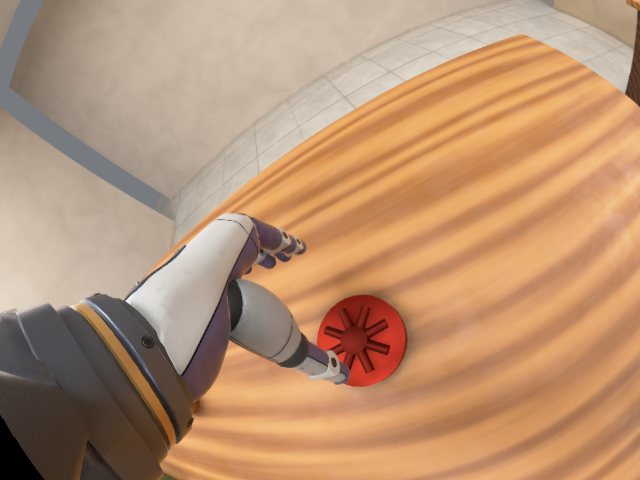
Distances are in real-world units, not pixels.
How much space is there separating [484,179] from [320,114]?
80.47 inches

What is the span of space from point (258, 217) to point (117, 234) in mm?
2401

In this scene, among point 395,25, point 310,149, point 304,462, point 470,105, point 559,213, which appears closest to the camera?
point 559,213

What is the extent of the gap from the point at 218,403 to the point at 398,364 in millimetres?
282

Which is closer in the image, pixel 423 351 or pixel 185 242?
pixel 423 351

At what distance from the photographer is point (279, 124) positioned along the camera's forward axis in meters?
2.289

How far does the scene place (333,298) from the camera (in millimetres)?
274

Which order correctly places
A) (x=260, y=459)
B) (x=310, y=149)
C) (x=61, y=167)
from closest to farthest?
(x=260, y=459)
(x=310, y=149)
(x=61, y=167)

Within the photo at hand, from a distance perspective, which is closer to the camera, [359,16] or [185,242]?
[185,242]

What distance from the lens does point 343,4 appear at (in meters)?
1.652

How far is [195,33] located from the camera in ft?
5.102

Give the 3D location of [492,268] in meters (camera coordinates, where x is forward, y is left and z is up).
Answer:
(0.194, -0.168, -0.028)

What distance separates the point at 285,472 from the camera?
19.9 centimetres

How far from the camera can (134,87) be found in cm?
173.1

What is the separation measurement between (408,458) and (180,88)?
305.4 centimetres

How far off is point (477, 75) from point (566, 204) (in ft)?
0.901

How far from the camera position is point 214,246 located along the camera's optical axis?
9.9 cm

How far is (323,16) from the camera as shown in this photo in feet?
5.721

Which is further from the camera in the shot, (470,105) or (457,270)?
(470,105)

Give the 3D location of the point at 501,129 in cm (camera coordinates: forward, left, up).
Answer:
(23.6, -24.2, 14.7)

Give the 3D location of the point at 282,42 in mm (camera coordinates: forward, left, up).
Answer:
(1910, 387, 2040)

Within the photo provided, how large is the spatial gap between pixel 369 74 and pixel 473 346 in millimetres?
2417

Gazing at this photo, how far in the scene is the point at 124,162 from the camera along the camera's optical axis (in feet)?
7.796
